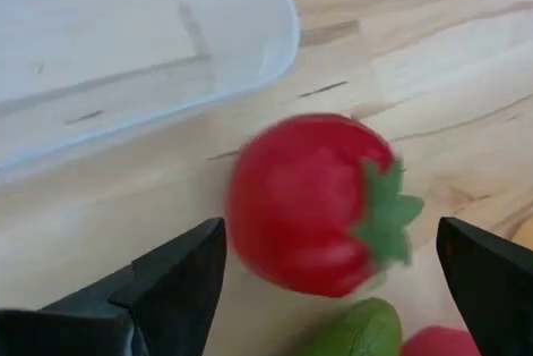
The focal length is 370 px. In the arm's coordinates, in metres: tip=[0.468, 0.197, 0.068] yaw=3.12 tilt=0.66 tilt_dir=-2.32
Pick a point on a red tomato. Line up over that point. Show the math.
Red tomato: pixel (312, 202)
Where the gripper would land: (324, 236)
Gap right in the image ≈ -0.004 m
Gap up in the image ≈ 0.011 m
Image right, in the arm's axes = (cos(yaw), sin(yaw)) = (cos(3.12), sin(3.12)) = (-1.000, 0.022)
Image up, in the arm's axes = (-sin(yaw), cos(yaw)) = (-0.022, -1.000)
Move = gap right × image right + gap up × image up = -0.004 × (-1.000, 0.022) + 0.011 × (-0.022, -1.000) = (0.004, -0.011) m
Target = tip + move = (0.468, 0.197) + (0.004, -0.011) = (0.472, 0.186) m
Length of the move = √(0.004² + (-0.011)²) = 0.012 m
Lined up already (within 0.02 m)? 0.012 < 0.02, so yes
